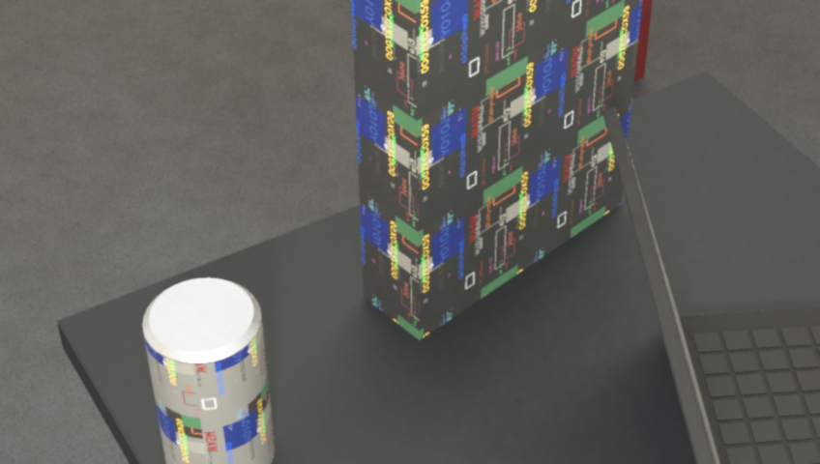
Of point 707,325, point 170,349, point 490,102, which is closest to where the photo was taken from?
point 170,349

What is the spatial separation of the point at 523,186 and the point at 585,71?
8.4 centimetres

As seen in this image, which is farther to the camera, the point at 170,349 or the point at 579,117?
the point at 579,117

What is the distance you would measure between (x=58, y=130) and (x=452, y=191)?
1.805m

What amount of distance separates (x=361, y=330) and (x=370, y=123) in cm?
15.9

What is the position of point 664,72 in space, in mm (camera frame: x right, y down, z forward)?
(435, -271, 2791)

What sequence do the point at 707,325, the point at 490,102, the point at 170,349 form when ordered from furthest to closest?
1. the point at 707,325
2. the point at 490,102
3. the point at 170,349

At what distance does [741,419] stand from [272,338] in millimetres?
303

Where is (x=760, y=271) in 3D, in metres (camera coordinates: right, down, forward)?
(0.237, 0.026, 1.107)

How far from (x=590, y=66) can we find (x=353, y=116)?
1691mm

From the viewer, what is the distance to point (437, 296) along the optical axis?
105.0 centimetres

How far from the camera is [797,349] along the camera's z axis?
3.398 feet

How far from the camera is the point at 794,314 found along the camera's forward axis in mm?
1060

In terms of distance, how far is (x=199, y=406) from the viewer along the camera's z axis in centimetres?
91.4

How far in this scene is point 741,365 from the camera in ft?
3.365

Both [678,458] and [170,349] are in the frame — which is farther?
[678,458]

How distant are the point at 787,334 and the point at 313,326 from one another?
0.306m

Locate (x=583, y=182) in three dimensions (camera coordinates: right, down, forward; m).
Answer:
(0.117, -0.034, 1.106)

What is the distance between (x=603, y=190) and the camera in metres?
1.131

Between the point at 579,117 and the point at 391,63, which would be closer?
the point at 391,63

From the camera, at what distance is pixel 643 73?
2.769 meters

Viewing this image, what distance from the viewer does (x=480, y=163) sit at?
3.302 feet

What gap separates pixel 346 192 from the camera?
2.572m
